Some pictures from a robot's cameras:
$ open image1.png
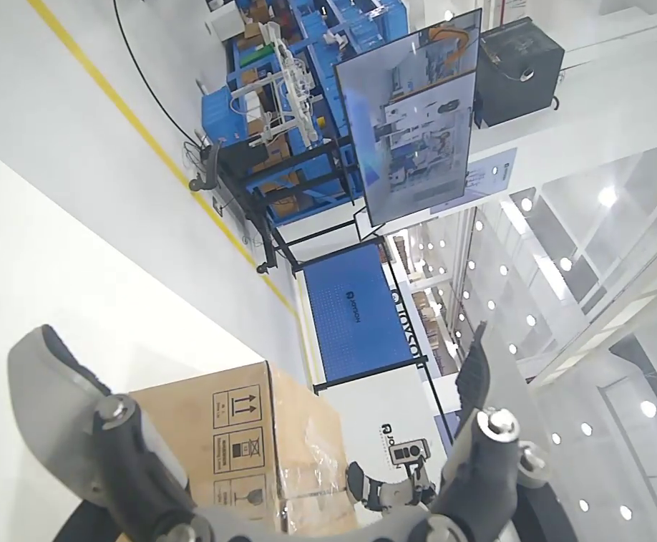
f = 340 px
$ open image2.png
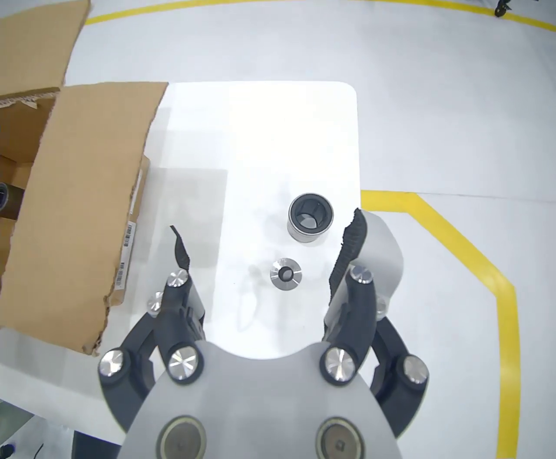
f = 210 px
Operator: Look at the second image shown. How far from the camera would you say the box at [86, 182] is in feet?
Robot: 0.5 feet
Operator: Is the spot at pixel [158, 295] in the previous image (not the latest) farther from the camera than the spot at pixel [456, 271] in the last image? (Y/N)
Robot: N
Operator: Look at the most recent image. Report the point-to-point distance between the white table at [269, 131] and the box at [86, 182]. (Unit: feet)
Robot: 0.9 feet
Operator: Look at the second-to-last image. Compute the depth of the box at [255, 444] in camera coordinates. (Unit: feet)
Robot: 0.9 feet
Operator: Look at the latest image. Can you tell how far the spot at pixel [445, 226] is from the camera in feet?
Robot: 2.8 feet
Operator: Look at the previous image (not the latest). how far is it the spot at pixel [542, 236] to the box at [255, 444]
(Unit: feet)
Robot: 18.7 feet
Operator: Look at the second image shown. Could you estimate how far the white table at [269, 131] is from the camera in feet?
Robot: 1.1 feet
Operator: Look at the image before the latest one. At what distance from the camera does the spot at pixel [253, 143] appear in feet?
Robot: 8.2 feet
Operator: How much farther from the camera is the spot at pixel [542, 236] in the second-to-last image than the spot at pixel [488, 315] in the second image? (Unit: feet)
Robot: 14.0 feet
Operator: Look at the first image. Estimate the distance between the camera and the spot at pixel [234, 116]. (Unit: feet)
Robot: 9.3 feet
